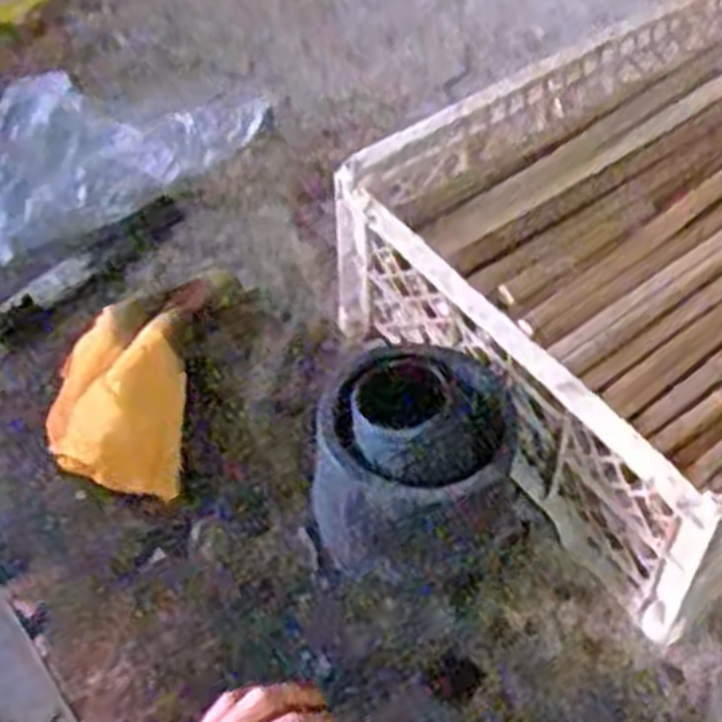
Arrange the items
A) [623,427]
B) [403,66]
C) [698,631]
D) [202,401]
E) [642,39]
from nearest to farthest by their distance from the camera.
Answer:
[623,427], [698,631], [202,401], [642,39], [403,66]

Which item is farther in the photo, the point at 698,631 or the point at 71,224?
the point at 71,224

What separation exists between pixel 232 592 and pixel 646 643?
0.230 meters

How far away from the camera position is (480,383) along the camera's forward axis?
22.60 inches

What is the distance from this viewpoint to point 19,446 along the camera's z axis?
2.129 ft

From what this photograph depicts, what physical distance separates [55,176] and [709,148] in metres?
0.450

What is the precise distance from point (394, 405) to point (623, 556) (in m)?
0.158

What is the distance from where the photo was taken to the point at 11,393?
0.684 m

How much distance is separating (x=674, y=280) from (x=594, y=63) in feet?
0.541

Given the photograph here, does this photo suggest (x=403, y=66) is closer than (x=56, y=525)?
No

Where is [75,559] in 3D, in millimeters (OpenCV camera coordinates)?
(-153, 108, 623)

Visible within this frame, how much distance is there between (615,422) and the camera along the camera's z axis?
20.63 inches

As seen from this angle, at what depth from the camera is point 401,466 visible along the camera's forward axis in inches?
21.69

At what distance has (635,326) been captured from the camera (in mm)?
639

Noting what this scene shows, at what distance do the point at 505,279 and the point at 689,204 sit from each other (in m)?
0.143

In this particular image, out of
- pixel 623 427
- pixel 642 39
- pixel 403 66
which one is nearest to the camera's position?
pixel 623 427

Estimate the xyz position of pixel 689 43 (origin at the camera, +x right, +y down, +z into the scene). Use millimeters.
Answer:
(244, -238, 775)

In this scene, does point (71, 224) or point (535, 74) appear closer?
point (535, 74)

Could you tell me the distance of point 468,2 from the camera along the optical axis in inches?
39.78

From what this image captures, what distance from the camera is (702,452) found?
1.932 feet

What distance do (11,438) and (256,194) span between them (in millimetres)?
252

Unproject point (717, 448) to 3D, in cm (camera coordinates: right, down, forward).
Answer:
(20.2, 5.0, 59.1)

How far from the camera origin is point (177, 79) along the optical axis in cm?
95.9
